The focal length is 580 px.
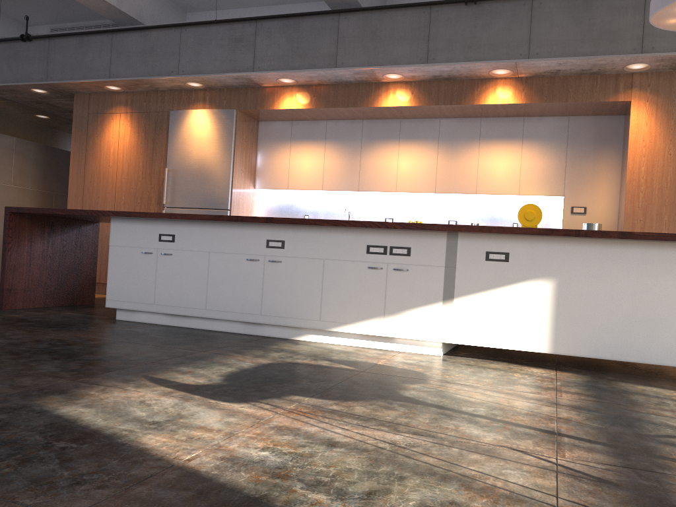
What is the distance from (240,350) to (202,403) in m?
1.45

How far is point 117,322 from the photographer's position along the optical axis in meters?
5.04

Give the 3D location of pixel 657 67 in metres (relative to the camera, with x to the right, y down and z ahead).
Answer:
(2.84, -1.92, 5.64)

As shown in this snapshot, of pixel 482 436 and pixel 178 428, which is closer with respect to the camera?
pixel 178 428

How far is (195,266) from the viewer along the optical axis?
4924mm

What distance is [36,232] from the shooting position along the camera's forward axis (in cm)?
573

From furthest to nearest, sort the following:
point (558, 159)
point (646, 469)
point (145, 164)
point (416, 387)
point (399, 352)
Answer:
point (145, 164), point (558, 159), point (399, 352), point (416, 387), point (646, 469)

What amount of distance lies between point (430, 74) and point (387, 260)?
110 inches

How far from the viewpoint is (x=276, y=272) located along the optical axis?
469 cm

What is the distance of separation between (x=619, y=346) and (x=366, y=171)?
413cm

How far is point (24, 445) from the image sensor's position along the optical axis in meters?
1.85

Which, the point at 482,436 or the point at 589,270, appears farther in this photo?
the point at 589,270

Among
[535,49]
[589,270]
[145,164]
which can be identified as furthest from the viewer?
[145,164]

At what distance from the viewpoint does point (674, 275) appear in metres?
3.80

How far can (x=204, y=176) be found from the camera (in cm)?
728

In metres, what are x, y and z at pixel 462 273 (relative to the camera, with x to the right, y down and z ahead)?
(0.72, 0.05, 4.22)

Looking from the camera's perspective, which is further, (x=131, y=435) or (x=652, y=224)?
(x=652, y=224)

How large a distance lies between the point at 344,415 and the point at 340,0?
206 inches

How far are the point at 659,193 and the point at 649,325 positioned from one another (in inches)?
95.4

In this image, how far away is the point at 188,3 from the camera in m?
7.83

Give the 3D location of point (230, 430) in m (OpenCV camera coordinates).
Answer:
(-0.49, 0.60, 2.16)

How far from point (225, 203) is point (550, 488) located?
6069 mm

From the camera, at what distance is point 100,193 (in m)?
7.86
